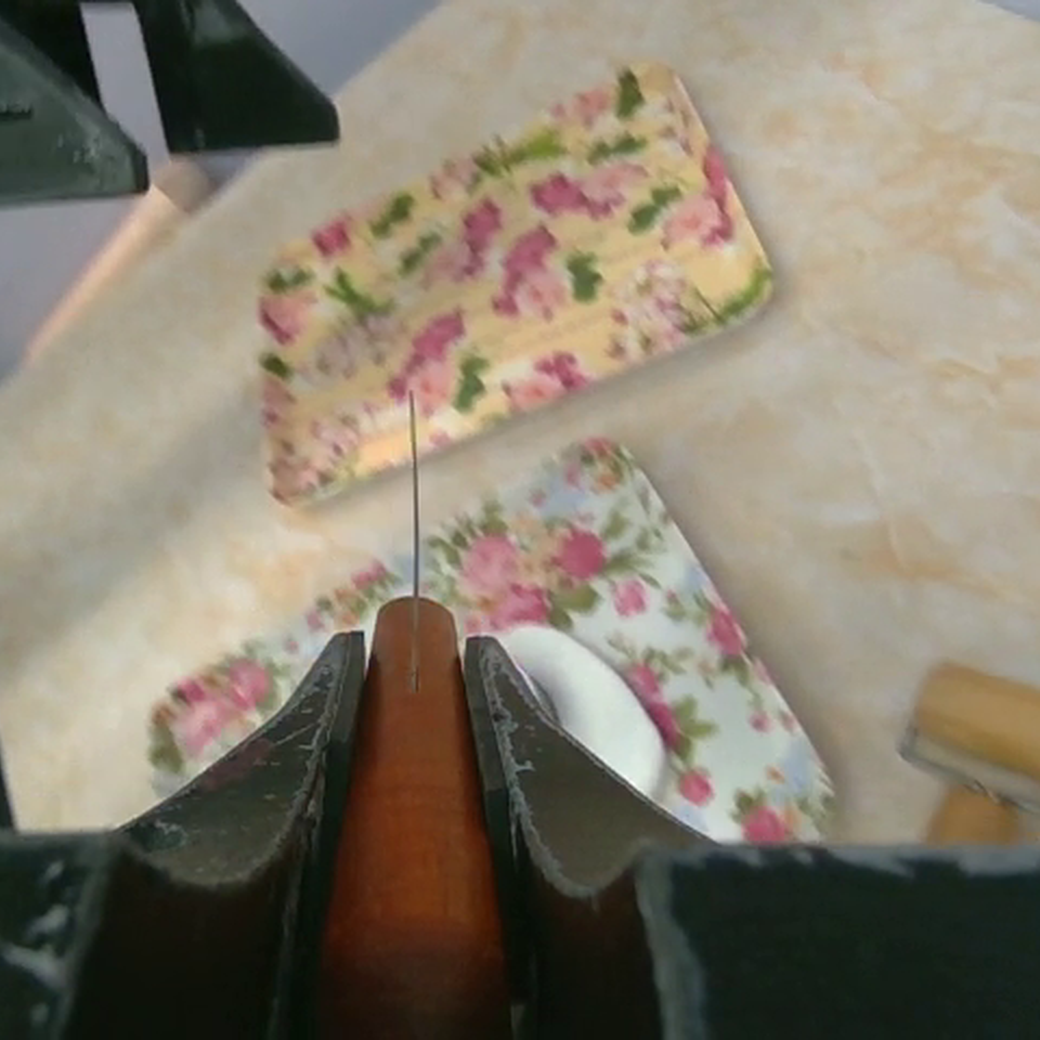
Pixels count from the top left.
Q: How long is the floral tray located at (x=564, y=258) physically?
A: 30.0 cm
Q: Would you say the floral tray located at (x=564, y=258) or the brown wooden handle located at (x=971, y=822) is farther from the camera?
A: the floral tray
